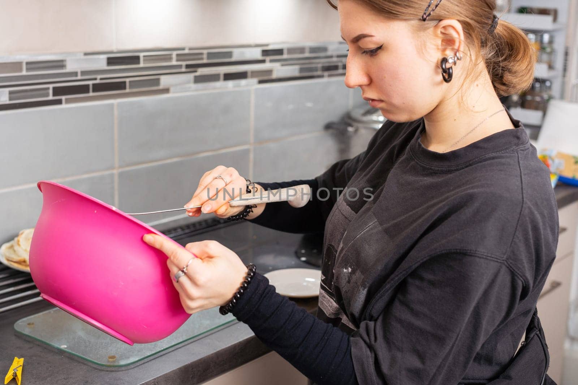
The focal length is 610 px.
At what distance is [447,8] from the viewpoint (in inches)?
29.0

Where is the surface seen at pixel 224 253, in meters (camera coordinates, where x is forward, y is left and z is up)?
(0.75, 0.08, -0.08)

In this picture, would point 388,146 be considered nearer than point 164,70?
Yes

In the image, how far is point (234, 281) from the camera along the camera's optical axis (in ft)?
2.46

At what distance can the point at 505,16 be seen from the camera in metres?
1.21

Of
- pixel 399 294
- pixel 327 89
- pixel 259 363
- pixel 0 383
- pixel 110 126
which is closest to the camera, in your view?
pixel 399 294

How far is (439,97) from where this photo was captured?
79 cm

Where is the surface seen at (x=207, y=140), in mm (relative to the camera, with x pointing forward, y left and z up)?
(1548, 205, 133)

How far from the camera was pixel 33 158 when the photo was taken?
1.22 metres

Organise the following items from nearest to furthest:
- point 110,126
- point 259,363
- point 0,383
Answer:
point 0,383 < point 259,363 < point 110,126

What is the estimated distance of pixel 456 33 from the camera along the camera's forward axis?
0.74m

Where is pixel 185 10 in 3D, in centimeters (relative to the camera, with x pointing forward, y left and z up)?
(141, 24, 42)

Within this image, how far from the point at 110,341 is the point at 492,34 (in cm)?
77

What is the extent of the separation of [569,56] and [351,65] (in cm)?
210

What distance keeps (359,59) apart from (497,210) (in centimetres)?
25

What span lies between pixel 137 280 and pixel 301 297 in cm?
52

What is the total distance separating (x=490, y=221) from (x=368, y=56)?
0.82ft

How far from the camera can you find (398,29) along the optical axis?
2.40 feet

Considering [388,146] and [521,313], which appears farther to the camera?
[388,146]

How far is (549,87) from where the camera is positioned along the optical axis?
2.54m

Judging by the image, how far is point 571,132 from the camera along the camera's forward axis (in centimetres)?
206

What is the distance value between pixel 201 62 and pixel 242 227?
45 centimetres

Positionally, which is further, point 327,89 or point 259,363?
point 327,89
